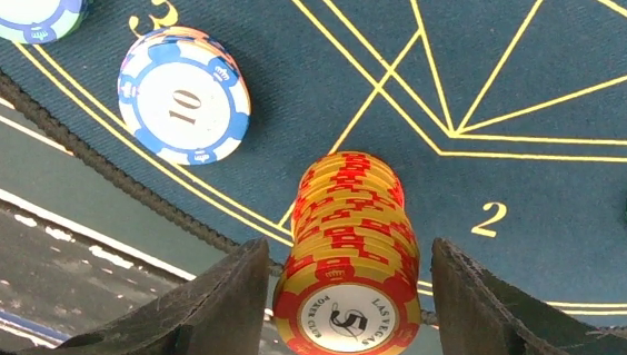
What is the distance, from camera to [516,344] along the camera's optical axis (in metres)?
0.07

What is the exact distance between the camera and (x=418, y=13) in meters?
0.15

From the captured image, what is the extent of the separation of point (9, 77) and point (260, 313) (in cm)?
12.3

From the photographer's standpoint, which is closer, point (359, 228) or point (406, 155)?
point (359, 228)

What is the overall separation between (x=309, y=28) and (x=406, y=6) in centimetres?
3.2

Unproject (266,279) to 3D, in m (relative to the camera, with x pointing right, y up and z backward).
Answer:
(-0.014, -0.030, -0.141)

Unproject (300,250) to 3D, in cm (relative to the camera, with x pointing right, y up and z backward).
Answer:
(-0.3, -2.1, -13.7)

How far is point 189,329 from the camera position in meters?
0.08

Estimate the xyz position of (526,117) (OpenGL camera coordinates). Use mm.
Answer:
(76, 21, -167)

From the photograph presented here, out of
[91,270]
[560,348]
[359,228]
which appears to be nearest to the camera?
[560,348]

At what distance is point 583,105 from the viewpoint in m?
0.16

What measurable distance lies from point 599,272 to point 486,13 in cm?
12.6

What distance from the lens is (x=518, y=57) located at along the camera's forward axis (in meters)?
0.16

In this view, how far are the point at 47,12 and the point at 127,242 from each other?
101 millimetres

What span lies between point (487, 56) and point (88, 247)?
18.1 cm

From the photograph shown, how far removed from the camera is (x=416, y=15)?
0.501ft

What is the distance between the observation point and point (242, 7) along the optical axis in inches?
6.16

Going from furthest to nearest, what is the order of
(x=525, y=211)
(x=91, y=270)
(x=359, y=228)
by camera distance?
(x=91, y=270) → (x=525, y=211) → (x=359, y=228)

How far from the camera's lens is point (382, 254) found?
0.13 metres

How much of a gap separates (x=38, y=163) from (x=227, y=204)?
0.07 m

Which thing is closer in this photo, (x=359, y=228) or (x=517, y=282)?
(x=359, y=228)

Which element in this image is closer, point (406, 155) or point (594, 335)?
point (594, 335)

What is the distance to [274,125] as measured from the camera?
0.18 metres
